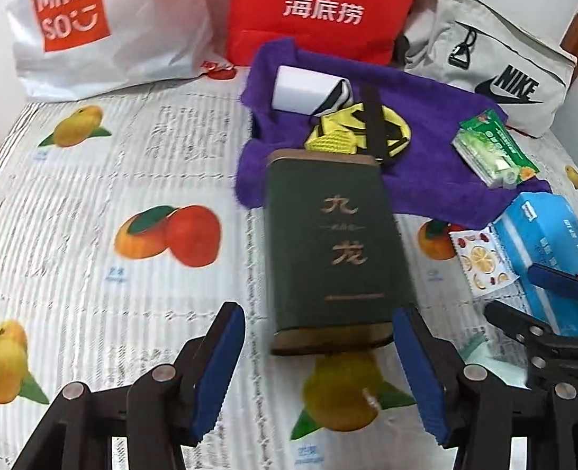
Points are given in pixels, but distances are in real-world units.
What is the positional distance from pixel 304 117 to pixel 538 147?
429 millimetres

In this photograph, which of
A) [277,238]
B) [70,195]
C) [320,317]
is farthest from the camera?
[70,195]

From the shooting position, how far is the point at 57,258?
20.5 centimetres

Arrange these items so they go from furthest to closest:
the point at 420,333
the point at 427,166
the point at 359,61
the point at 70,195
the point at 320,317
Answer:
the point at 359,61, the point at 427,166, the point at 70,195, the point at 320,317, the point at 420,333

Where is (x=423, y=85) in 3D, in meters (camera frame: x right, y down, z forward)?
(0.179, -0.202, 0.379)

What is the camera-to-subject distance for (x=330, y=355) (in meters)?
0.203

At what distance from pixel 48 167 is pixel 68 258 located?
111mm

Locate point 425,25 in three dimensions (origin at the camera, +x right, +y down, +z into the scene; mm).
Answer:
(187, -298, 361)

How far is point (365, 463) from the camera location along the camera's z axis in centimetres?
16.1

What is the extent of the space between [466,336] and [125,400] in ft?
0.784

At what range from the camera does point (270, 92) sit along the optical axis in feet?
1.032

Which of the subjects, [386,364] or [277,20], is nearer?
[386,364]

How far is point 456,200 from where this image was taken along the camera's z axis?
0.853 feet

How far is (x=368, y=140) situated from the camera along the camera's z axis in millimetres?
268

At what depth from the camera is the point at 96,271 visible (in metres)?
0.206

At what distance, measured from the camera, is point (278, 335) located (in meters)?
0.155

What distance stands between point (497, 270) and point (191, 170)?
0.957 ft

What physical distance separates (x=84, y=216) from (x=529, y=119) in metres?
0.618

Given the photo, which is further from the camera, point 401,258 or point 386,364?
point 386,364

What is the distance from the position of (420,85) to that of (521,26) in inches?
8.84

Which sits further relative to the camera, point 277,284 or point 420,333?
point 277,284

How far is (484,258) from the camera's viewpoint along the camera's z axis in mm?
261

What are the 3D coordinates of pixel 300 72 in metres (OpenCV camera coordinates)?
(0.010, -0.176, 0.321)
